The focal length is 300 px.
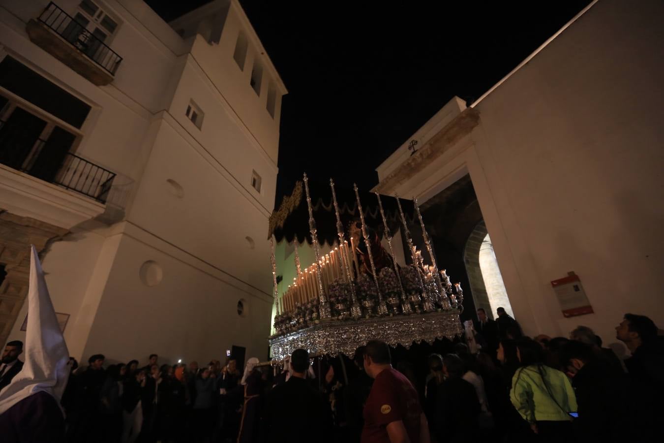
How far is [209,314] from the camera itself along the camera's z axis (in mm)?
7035

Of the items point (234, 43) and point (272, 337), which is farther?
point (234, 43)

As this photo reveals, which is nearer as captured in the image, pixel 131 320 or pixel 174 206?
pixel 131 320

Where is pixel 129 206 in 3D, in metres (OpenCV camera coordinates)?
(-3.92, -0.29, 5.73)

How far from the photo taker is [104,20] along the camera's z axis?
285 inches

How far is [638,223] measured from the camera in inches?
155

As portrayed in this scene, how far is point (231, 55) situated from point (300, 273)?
9.28 meters

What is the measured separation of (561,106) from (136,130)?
8.57 metres

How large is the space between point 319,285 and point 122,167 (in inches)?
207

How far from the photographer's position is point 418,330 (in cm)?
383

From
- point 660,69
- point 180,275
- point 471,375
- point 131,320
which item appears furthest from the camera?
point 180,275

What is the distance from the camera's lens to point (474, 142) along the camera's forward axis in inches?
259

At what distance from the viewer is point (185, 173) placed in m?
7.27

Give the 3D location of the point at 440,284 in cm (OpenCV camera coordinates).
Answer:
(167, 97, 455)

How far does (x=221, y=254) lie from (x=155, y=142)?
311cm

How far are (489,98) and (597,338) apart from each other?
5.19 metres

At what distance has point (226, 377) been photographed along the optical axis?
4.50 m

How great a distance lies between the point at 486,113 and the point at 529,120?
3.51ft

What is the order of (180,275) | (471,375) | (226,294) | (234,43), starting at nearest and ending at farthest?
(471,375) → (180,275) → (226,294) → (234,43)

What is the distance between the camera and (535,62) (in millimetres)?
5668

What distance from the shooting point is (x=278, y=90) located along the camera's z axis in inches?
553

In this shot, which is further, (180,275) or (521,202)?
(180,275)

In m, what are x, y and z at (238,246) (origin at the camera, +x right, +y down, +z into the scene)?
(-2.74, 0.73, 8.72)
